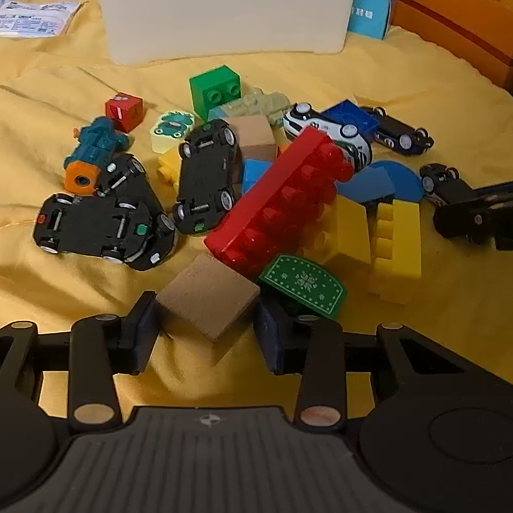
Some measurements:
Input: Ignore everything else; how wide is the wood block, in cm?
Output: 3
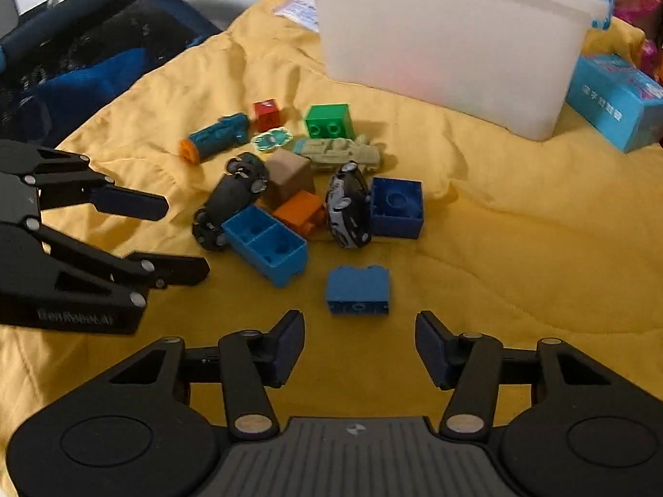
Input: Ignore everything else; how wide is the small blue block, in cm?
Output: 3
